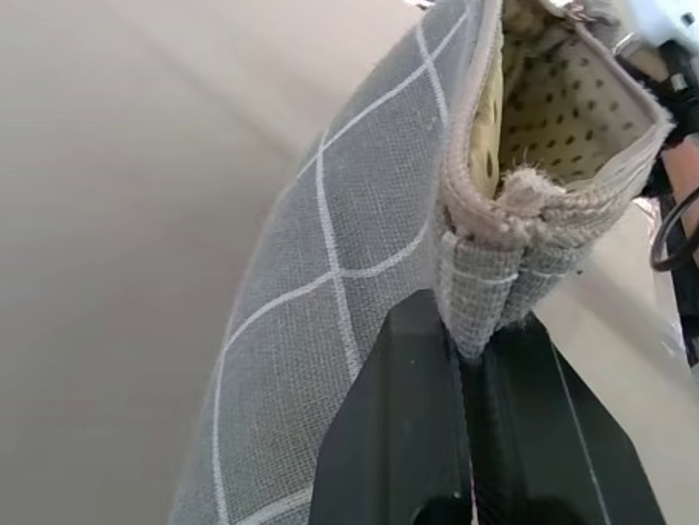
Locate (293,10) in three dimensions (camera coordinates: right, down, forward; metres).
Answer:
(-0.036, -0.166, 0.405)

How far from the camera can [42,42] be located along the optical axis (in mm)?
238

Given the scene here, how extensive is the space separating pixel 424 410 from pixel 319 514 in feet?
0.05

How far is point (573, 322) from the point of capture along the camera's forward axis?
0.32 metres

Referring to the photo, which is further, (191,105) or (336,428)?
(191,105)

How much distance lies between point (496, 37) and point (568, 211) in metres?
0.05

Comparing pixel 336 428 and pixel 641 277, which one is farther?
pixel 641 277

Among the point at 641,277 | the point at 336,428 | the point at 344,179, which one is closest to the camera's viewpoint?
the point at 336,428

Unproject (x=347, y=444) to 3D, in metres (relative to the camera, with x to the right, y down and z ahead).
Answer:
(0.000, 0.019, 0.064)

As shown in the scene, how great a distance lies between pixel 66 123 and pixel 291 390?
0.478ft

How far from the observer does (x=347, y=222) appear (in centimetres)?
13.1

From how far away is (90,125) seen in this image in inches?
8.62

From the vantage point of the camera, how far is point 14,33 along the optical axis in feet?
0.77

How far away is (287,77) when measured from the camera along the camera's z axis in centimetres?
32.5

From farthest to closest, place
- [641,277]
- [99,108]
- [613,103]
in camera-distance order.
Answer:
1. [641,277]
2. [99,108]
3. [613,103]

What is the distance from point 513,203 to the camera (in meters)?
0.06

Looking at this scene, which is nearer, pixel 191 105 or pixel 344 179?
pixel 344 179

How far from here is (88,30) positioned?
261mm

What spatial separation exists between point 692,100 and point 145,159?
0.24 m

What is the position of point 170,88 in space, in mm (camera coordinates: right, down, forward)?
(-75, -73, 262)

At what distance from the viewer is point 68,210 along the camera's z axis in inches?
7.36

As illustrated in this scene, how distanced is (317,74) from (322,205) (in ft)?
0.76
